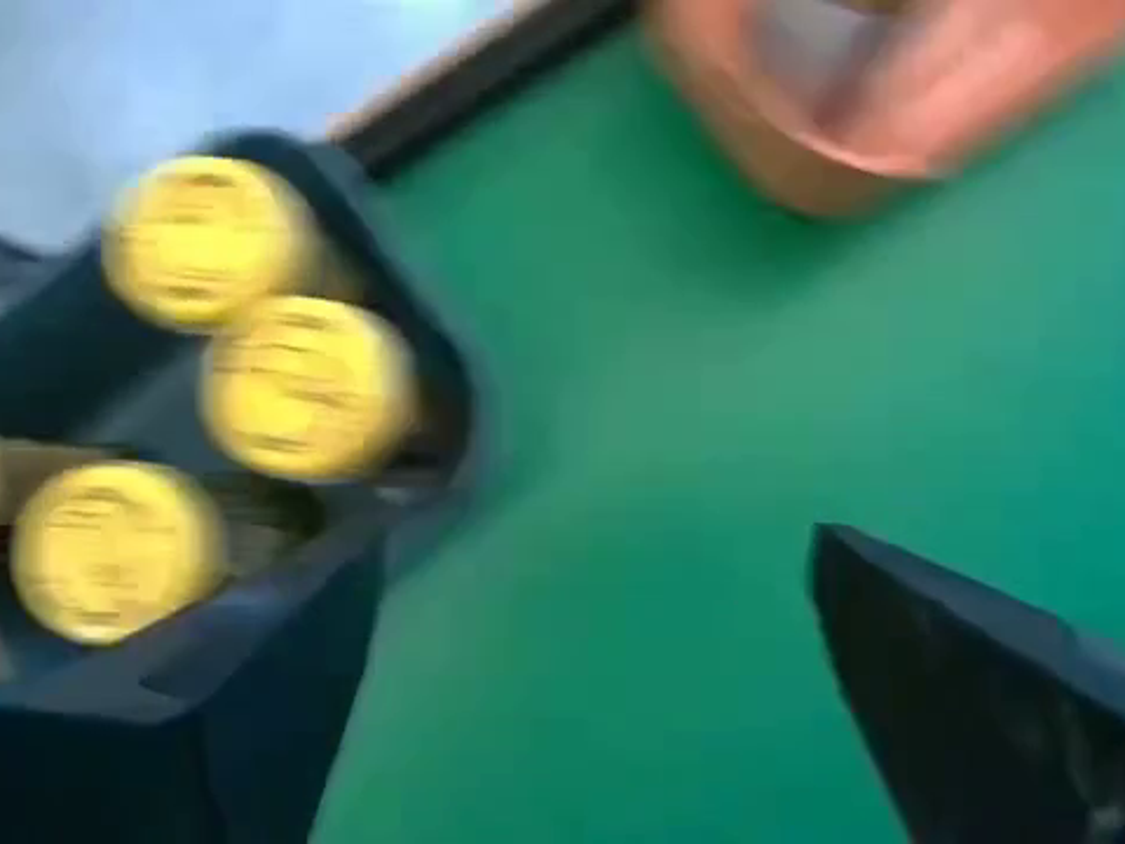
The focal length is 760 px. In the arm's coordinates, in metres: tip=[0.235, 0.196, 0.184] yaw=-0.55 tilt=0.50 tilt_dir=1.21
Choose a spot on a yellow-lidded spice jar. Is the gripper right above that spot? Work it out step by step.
Yellow-lidded spice jar: pixel (214, 244)
Where the gripper would land: (599, 549)
Error right in the image ≈ -0.102 m
Error up in the image ≈ 0.084 m
Image right, in the arm's axes = (cos(yaw), sin(yaw)) = (cos(-0.55), sin(-0.55)) = (0.853, -0.523)
Image up, in the arm's axes = (-sin(yaw), cos(yaw)) = (0.523, 0.853)
Move = error right × image right + error up × image up = -0.102 × (0.853, -0.523) + 0.084 × (0.523, 0.853) = (-0.043, 0.125) m
New position = tip + move = (0.235, 0.196) + (-0.043, 0.125) = (0.192, 0.321) m
Length of the move = √((-0.043)² + 0.125²) = 0.132 m
Lined up (within 0.02 m)? 0.132 ≥ 0.02, so no
